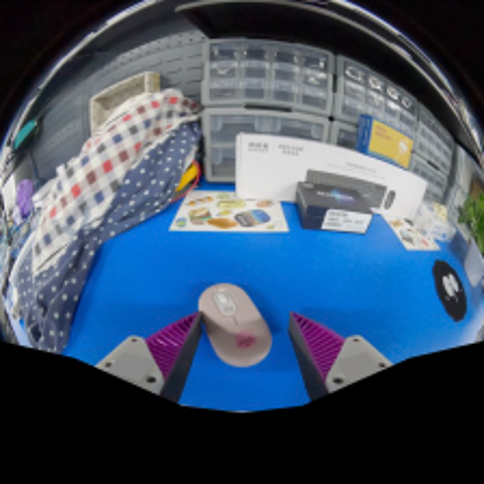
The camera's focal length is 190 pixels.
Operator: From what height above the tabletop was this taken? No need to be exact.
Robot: The camera is at 20 centimetres.
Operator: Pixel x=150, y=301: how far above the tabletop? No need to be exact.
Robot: It's 0 centimetres up.
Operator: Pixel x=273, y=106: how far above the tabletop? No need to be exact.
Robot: It's 20 centimetres up.
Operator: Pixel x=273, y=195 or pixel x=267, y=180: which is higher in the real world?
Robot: Pixel x=267, y=180 is higher.
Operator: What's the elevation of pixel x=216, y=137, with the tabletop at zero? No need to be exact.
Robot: It's 13 centimetres up.
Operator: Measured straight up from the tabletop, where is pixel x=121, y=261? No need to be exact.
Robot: Its height is 0 centimetres.
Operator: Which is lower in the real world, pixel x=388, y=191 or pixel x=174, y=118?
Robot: It's pixel x=388, y=191.
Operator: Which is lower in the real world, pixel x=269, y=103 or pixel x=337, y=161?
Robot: It's pixel x=337, y=161.
